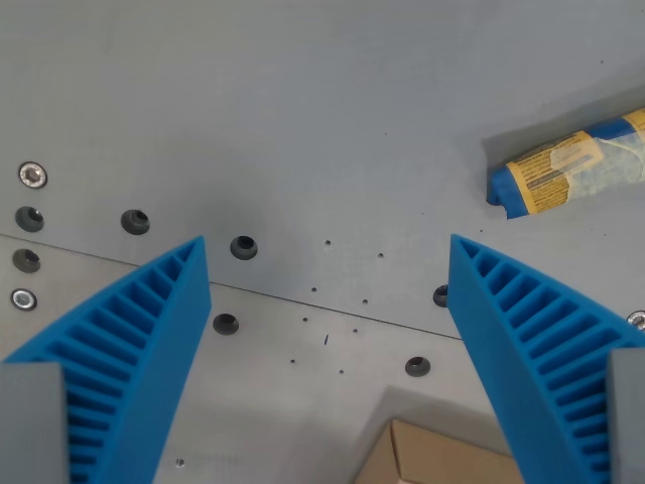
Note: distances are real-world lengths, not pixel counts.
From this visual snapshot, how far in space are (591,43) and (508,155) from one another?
0.075 metres

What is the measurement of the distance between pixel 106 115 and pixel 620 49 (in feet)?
0.972

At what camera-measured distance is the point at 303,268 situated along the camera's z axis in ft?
1.328

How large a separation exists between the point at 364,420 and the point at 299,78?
257 millimetres

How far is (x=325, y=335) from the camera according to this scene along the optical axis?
0.427 meters

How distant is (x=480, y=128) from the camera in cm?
36.4

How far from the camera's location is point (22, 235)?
394 mm

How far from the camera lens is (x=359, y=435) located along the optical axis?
0.466 m

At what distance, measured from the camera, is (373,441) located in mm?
468

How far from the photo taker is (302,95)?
0.355 m

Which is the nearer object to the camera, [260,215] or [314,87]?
[314,87]

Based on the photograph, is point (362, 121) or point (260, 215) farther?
point (260, 215)

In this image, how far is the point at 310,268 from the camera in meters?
0.405

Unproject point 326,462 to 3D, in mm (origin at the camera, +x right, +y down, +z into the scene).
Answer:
(0, 167, 477)

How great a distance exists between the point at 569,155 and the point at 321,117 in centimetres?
14.3

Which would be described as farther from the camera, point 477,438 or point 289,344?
point 477,438

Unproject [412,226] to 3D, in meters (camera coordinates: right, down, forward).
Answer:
(0.056, -0.014, 0.392)
